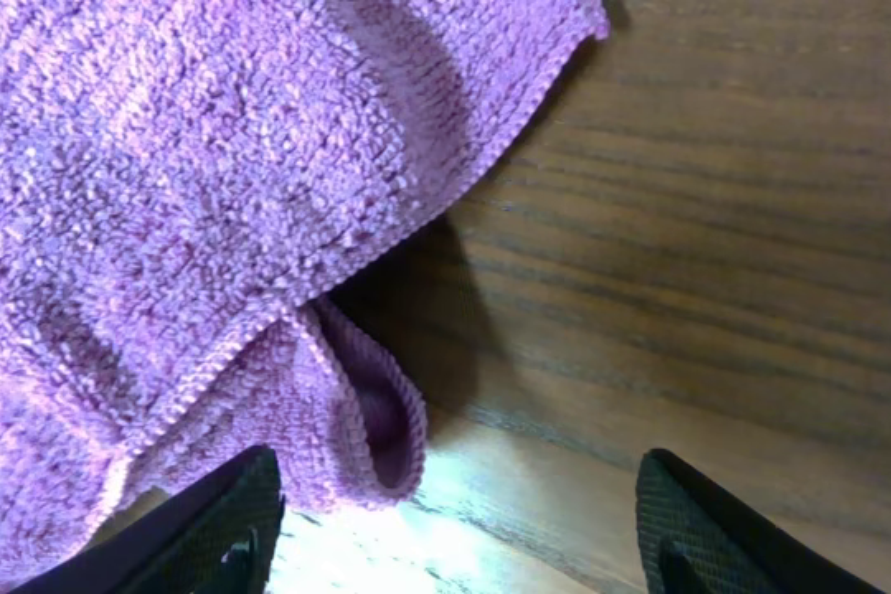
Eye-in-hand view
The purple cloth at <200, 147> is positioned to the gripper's left.
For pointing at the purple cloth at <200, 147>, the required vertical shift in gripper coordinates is up.
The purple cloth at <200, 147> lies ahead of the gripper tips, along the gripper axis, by 36 mm.
